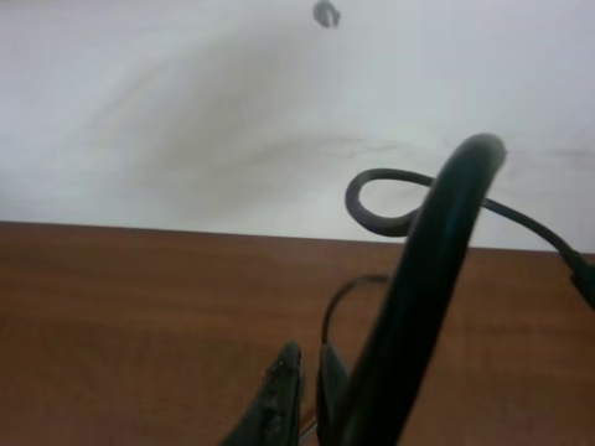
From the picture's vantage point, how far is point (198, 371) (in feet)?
1.647

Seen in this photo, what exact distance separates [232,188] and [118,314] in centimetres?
25.1

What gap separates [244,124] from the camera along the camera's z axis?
0.381 m

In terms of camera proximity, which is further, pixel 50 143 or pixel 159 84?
pixel 50 143

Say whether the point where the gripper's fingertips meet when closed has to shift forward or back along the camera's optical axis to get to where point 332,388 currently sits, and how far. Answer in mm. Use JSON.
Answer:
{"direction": "back", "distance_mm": 22}

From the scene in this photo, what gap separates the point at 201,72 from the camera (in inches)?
13.11

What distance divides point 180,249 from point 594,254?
0.547 meters

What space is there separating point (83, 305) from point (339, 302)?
366mm

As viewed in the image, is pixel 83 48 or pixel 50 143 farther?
pixel 50 143

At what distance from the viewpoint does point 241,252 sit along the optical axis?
57.4 centimetres

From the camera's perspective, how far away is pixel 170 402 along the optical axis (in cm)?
49.0

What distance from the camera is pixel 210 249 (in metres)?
0.587

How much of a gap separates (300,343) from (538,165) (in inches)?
12.76

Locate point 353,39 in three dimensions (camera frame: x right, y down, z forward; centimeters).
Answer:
(4.0, -12.9, 27.9)

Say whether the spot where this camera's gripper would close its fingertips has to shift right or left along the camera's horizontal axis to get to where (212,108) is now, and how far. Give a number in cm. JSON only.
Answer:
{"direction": "left", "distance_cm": 8.1}

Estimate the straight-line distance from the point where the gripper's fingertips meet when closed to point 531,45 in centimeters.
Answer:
26.9

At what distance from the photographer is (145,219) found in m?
0.602

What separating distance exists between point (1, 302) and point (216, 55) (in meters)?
0.545

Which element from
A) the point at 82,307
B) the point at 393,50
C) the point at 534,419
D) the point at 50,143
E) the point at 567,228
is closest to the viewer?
the point at 393,50

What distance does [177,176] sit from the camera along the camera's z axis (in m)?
0.483

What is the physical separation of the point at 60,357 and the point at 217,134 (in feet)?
1.278

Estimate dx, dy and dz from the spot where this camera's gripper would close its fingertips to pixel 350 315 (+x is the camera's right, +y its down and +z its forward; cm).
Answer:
(6.2, 8.0, 40.2)

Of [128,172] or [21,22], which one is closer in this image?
[21,22]

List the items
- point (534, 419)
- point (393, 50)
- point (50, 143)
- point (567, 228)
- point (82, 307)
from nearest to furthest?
point (393, 50), point (534, 419), point (567, 228), point (50, 143), point (82, 307)

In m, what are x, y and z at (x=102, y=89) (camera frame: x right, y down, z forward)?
(-0.178, -0.122, 0.372)

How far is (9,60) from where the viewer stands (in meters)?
0.359

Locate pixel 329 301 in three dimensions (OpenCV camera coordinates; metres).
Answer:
(0.041, 0.100, 0.512)
